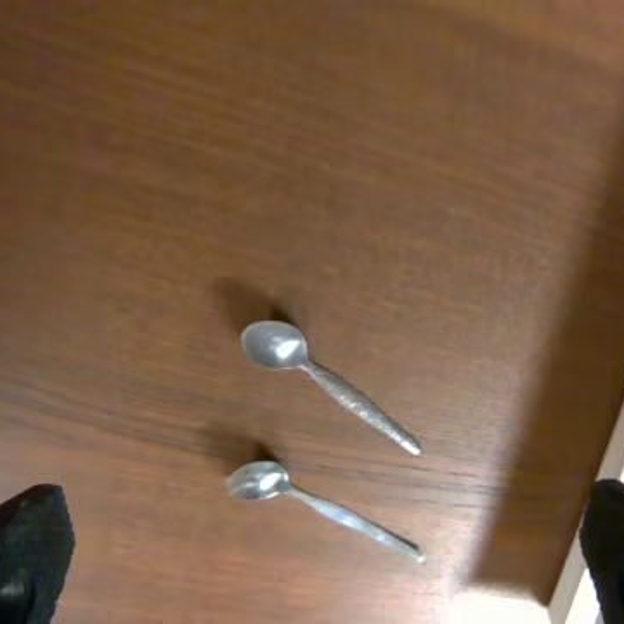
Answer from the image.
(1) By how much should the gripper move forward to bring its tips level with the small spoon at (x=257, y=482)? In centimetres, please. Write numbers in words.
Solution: seventeen centimetres
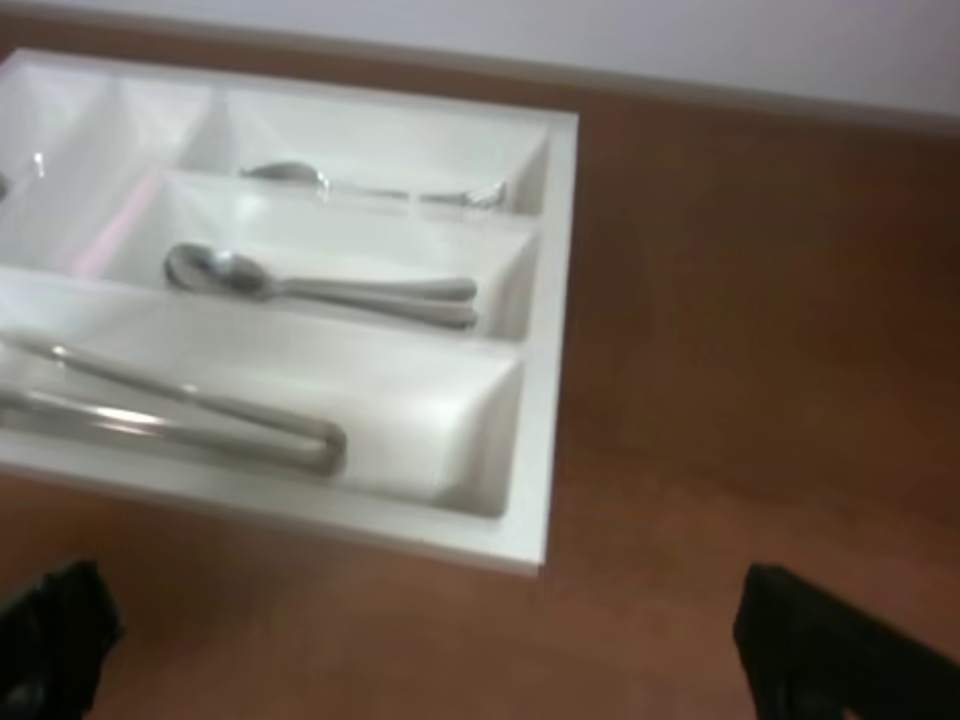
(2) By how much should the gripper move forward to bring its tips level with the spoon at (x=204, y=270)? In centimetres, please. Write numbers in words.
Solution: thirty-one centimetres
